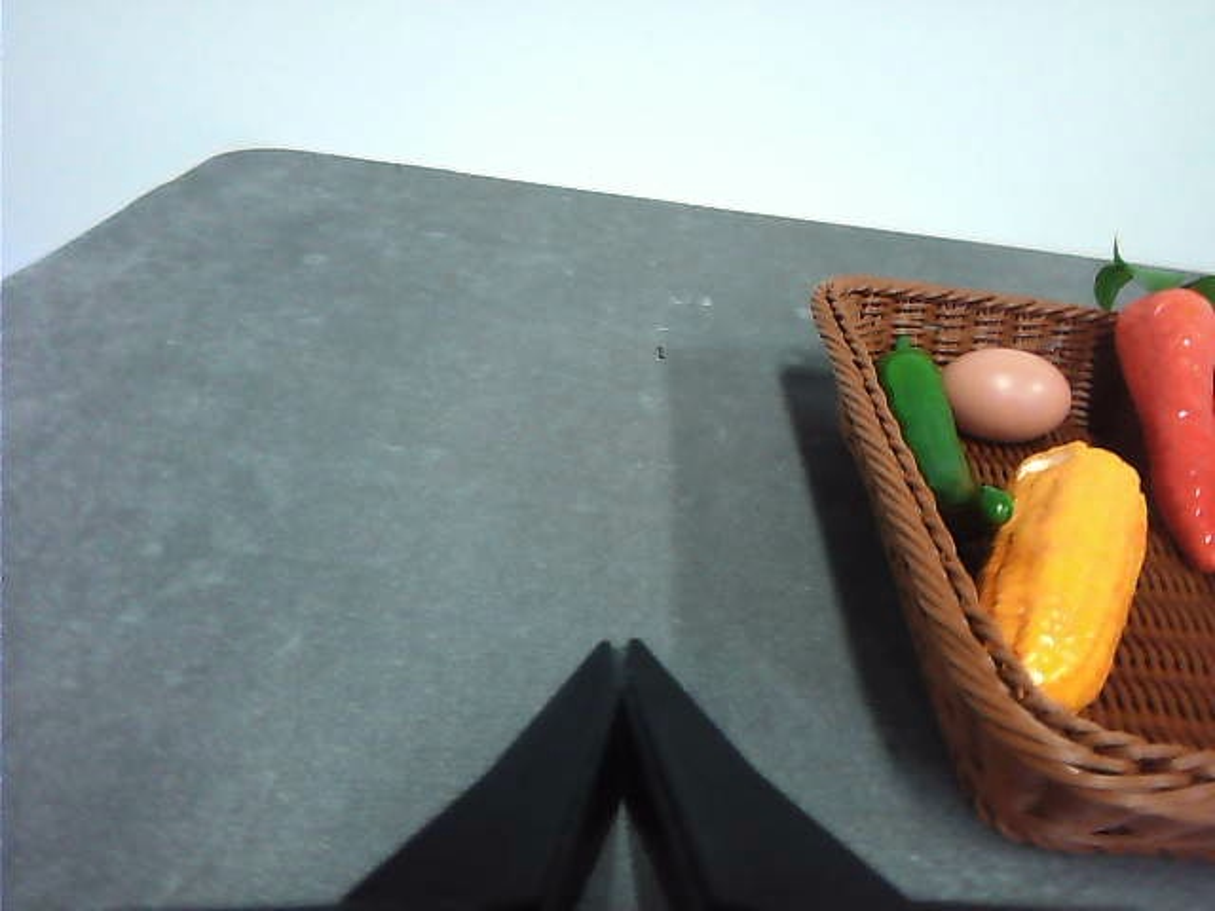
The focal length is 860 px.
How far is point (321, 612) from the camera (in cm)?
29.8
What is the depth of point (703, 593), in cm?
33.0
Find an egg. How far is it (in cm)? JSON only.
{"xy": [1007, 393], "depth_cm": 40.9}
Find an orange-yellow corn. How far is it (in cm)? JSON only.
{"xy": [1067, 572], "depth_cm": 26.7}
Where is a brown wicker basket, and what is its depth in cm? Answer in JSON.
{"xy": [912, 551], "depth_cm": 25.8}
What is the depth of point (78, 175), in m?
0.77
